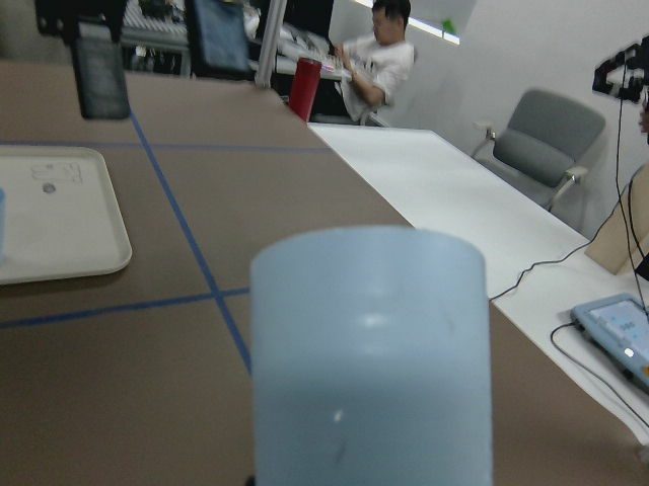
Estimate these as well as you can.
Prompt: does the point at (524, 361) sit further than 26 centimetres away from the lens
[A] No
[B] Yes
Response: B

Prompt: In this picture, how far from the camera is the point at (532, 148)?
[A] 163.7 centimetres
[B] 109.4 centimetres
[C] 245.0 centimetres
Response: C

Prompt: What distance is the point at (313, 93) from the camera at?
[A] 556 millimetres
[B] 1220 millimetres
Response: B

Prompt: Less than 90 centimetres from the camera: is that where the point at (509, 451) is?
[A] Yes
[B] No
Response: A

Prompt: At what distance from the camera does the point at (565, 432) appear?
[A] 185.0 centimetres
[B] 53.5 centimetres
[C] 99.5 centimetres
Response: B

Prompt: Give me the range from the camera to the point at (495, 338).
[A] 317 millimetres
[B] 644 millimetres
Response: B

